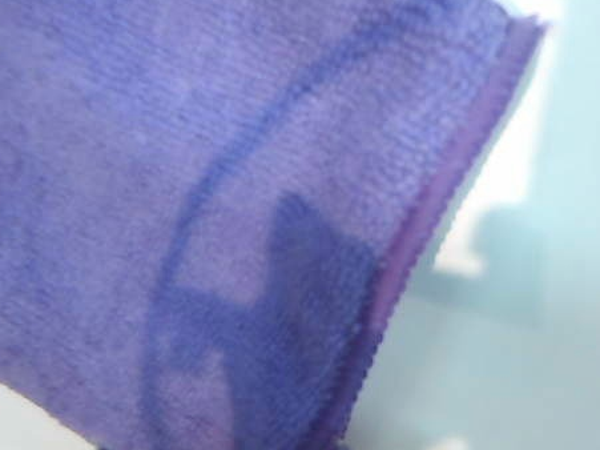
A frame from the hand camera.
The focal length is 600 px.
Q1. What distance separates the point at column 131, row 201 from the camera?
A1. 0.136 meters

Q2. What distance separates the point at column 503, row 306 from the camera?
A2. 0.118 meters

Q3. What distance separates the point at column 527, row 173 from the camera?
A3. 0.110 meters

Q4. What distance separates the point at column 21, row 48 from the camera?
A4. 0.135 meters

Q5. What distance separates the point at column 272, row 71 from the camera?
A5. 0.114 meters

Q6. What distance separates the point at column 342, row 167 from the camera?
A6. 0.111 meters

